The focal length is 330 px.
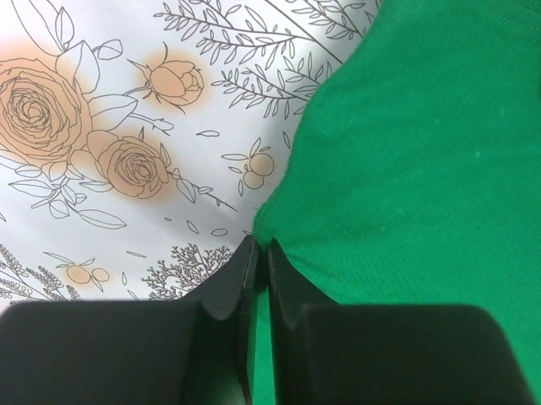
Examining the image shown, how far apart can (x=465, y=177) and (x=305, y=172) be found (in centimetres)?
6.6

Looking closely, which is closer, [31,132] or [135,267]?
[31,132]

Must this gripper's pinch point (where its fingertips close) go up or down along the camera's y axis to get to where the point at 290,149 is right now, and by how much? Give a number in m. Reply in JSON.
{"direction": "up", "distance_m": 0.040}

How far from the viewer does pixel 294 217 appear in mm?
142

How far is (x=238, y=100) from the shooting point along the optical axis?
12.3 centimetres

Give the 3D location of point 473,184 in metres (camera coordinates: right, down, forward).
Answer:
(0.087, -0.009, 0.136)

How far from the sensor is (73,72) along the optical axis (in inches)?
4.67

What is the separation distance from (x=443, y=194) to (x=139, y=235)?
5.26 inches

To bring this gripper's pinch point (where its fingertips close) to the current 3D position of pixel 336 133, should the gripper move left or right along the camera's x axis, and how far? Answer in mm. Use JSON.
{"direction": "right", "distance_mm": 29}

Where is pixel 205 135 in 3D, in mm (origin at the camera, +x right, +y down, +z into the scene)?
(-23, -27, 129)

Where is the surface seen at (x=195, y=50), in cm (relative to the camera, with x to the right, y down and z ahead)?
(-2.4, -5.4, 11.5)

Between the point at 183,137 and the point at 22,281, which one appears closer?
the point at 183,137

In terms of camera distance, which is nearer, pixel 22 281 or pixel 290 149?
pixel 290 149

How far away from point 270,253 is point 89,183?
0.083 m

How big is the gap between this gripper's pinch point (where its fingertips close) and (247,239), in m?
0.012

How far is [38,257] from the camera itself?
15.7cm

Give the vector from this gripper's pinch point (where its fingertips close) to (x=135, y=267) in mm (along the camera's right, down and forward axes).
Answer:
(-60, 12, 9)

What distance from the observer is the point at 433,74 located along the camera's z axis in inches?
4.58

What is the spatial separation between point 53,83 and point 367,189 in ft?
0.415

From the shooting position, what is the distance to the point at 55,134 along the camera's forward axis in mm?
129

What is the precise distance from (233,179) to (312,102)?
4.3 cm

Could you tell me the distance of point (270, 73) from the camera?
0.118 m

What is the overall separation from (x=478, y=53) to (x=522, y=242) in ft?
0.290

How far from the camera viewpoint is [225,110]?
0.408 feet

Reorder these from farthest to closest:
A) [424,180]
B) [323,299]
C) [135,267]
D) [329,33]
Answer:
[135,267]
[424,180]
[329,33]
[323,299]

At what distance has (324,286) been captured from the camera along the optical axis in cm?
15.6

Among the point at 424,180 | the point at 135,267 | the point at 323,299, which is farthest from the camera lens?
the point at 135,267
